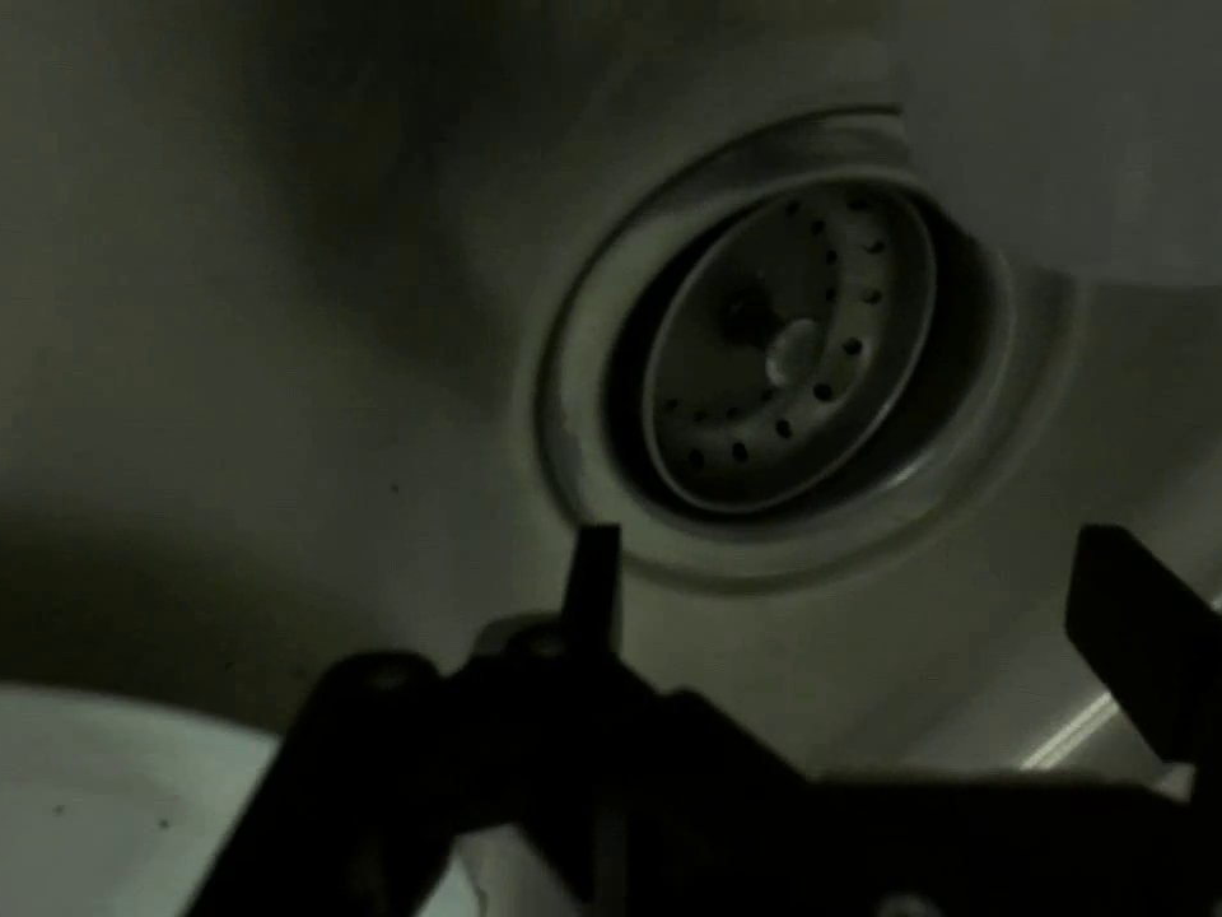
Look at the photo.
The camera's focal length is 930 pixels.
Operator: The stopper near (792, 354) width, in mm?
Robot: Around 73 millimetres across.
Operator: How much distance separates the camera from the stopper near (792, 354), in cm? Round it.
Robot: 19 centimetres or so.
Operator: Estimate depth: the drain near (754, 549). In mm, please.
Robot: 217 millimetres, roughly.
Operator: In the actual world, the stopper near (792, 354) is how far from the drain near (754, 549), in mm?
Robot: Roughly 52 millimetres in a straight line.
